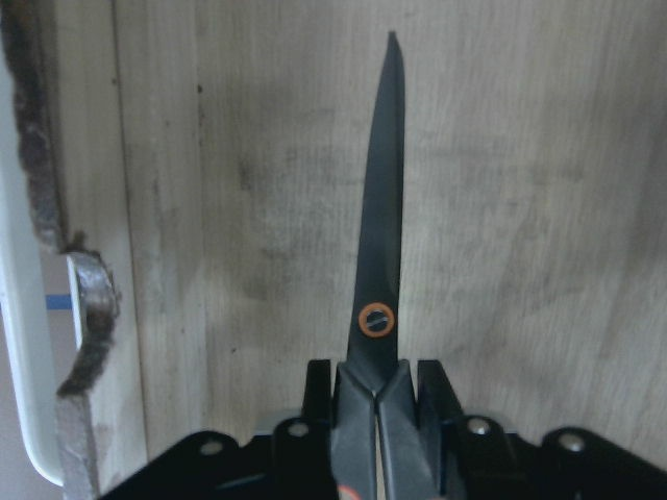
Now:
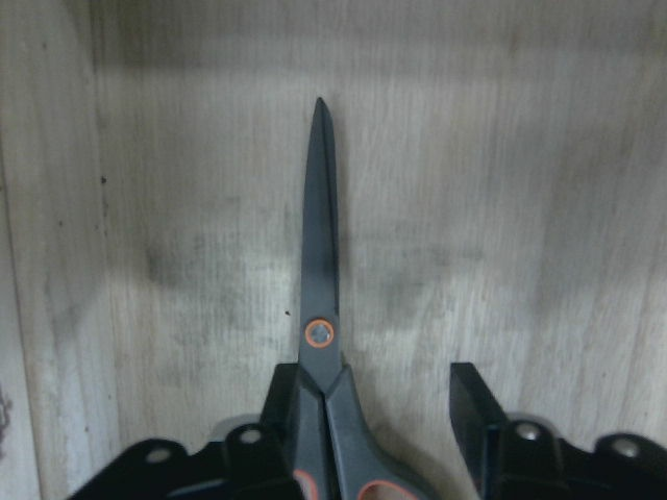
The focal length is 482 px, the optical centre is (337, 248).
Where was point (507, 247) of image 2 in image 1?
[609, 167]
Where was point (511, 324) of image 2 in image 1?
[606, 249]
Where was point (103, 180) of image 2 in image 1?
[200, 89]
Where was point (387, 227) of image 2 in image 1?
[484, 143]
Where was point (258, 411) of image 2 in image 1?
[341, 328]
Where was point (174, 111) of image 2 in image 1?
[272, 17]
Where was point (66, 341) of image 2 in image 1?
[168, 241]
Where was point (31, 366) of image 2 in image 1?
[140, 260]
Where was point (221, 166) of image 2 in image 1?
[317, 75]
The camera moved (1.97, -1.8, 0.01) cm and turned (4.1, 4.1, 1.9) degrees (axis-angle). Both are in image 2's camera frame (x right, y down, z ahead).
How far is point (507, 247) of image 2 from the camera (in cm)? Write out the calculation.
Match in image 1: (609, 167)
Lens distortion: small
Without the rotation = (609, 167) rotated by (-4.1, -4.1, -1.9) degrees = (561, 196)
Shift in x = 561 - 507 = 54 px
Pixels from centre = 561 - 337 = 224 px
Depth = (focal length * move right - pixels from centre * move ahead) / shift = (482 * 1.97 - 224 * 0.01) / 54 = (949.54 - 2.24) / 54 = 947.3 / 54 = 17.5 cm
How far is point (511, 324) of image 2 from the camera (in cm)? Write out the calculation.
Match in image 1: (606, 249)
Lens distortion: small
Without the rotation = (606, 249) rotated by (-4.1, -4.1, -1.9) degrees = (563, 275)
Shift in x = 563 - 511 = 52 px
Pixels from centre = 563 - 337 = 226 px
Depth = (focal length * move right - pixels from centre * move ahead) / shift = (482 * 1.97 - 226 * 0.01) / 52 = (949.54 - 2.26) / 52 = 947.28 / 52 = 18.2 cm
